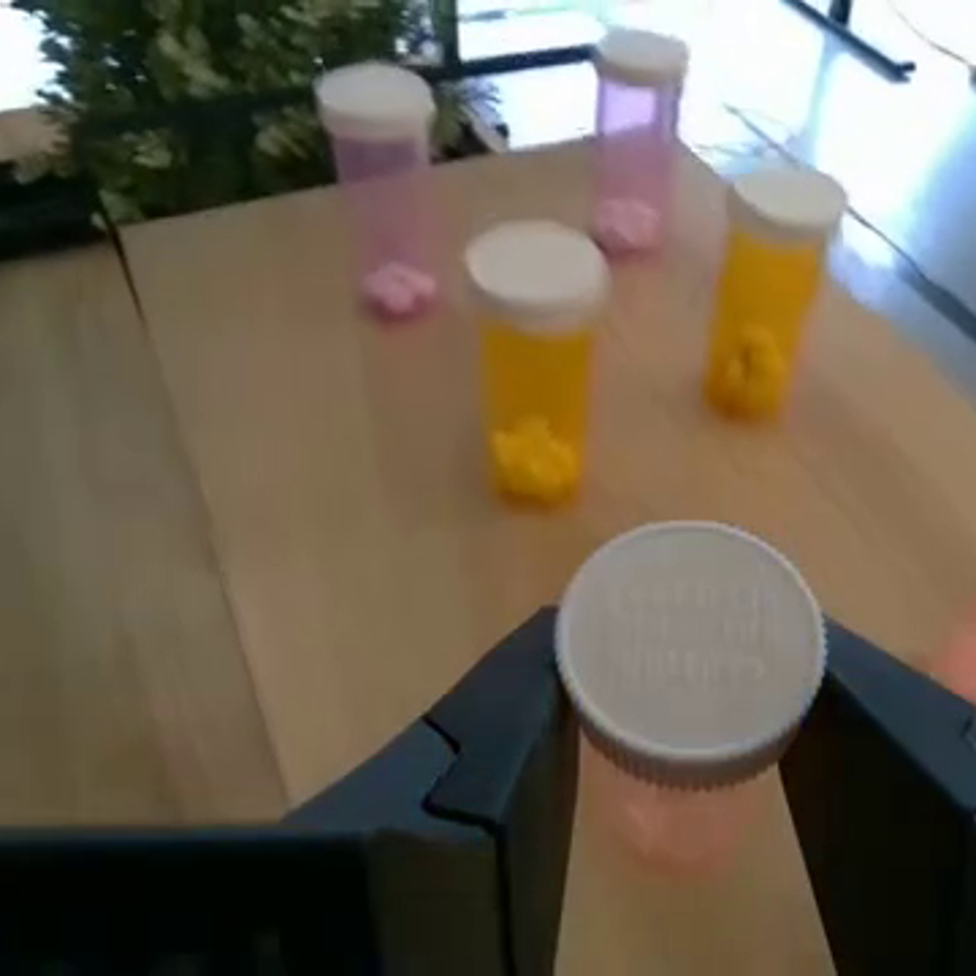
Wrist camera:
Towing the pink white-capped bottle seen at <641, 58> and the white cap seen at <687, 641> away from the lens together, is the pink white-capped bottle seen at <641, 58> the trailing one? No.
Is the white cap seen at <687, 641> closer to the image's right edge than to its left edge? Yes.
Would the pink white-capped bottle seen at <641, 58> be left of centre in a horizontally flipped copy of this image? Yes.
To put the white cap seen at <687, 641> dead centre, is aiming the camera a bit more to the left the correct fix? No.
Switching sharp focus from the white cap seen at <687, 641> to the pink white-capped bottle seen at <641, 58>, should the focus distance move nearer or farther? Farther.
